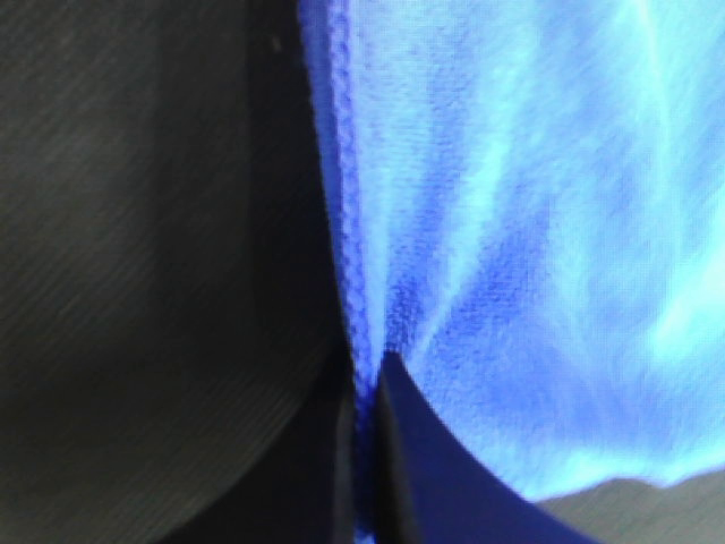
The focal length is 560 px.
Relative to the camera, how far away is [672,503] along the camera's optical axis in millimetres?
166

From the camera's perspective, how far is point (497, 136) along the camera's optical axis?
0.118m

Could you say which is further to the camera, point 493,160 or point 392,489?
point 493,160

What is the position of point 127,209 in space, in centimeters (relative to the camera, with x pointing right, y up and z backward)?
(-4.2, 0.7, -10.1)

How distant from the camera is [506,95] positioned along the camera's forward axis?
0.384ft

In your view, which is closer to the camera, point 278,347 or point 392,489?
point 392,489

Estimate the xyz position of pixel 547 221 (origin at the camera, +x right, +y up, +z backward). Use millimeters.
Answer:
(42, 6, -126)

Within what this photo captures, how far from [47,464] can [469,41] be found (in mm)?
114

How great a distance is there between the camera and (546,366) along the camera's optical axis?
0.440 ft

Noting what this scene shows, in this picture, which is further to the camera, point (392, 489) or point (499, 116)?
point (499, 116)

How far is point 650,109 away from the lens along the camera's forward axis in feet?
0.420

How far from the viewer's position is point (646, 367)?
143 mm

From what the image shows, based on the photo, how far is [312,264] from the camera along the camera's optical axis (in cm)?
11.3

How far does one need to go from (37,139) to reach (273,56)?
4.2cm

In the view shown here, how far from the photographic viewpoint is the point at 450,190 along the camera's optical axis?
116 millimetres

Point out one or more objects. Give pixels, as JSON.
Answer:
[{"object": "stitched hem", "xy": [349, 227]}]

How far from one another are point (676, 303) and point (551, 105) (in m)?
0.061

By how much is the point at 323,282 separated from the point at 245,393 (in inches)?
1.10
